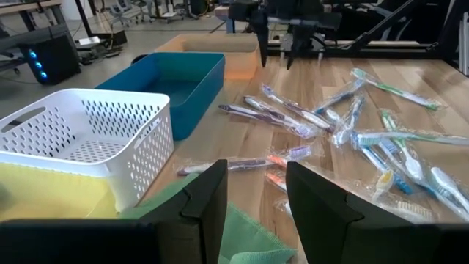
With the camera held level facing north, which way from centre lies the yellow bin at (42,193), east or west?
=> west
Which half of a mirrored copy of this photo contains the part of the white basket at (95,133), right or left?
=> right
